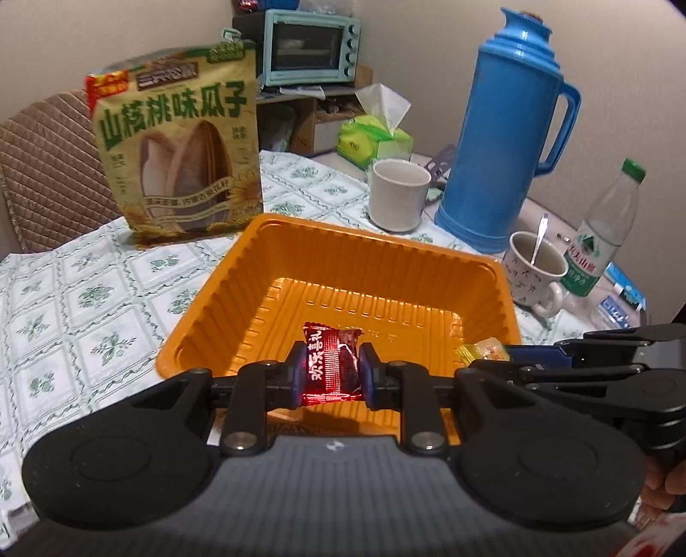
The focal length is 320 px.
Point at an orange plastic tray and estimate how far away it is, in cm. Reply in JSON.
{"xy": [418, 300], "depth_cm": 34.7}
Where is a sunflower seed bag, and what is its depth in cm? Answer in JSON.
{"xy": [175, 124], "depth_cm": 29.0}
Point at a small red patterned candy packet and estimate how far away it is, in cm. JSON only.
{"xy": [332, 348], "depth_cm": 14.4}
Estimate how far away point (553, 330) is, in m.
0.329
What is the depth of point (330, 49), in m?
1.064
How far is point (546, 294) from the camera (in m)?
0.323
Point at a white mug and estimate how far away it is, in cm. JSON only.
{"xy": [398, 184], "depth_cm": 40.1}
